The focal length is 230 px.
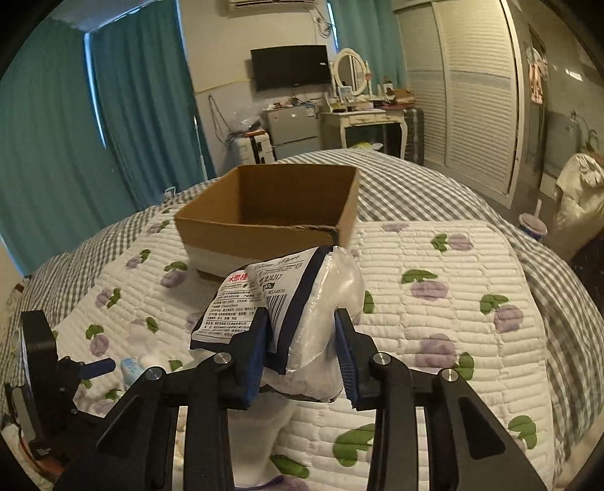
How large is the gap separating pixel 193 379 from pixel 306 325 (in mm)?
53

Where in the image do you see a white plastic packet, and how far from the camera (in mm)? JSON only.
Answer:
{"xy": [287, 313], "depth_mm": 104}

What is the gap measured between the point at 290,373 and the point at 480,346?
22.1cm

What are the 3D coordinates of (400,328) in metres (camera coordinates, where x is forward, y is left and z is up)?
(0.225, -0.106, -0.080)

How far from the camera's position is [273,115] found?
5.213ft

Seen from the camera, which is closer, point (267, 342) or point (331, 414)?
point (267, 342)

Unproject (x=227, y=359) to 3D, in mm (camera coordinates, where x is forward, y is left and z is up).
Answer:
(72, 25, -37)

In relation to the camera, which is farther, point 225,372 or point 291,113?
point 291,113

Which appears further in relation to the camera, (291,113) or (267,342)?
(291,113)

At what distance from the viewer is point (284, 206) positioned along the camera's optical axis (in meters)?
0.413

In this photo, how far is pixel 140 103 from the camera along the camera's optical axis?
54.85 inches

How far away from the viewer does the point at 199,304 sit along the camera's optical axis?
29.8 cm

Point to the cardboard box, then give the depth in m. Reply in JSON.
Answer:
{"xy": [265, 212], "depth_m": 0.429}

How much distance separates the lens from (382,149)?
87.61 inches

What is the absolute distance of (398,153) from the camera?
7.006ft

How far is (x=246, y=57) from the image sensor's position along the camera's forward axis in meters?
1.502

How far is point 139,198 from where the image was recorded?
5.996 ft

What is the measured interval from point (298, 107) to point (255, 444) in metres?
2.011

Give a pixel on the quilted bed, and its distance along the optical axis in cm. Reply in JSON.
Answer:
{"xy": [452, 340], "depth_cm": 19.4}

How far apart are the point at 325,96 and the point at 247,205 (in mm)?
2101
